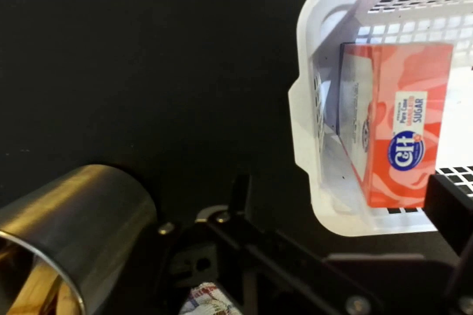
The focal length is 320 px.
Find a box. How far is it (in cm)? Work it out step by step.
Pixel: (394, 75)
Edges: (389, 207), (397, 45)
Apparent size = sqrt((397 - 389)**2 + (207 - 45)**2) = 162 px
True size ~ 9.4 cm
Distance from the camera = focal length * true size / apparent size = 320 * 9.4 / 162 = 18.6 cm
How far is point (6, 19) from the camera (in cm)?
34.3
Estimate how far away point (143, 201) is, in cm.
38.3
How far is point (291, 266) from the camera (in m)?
0.085
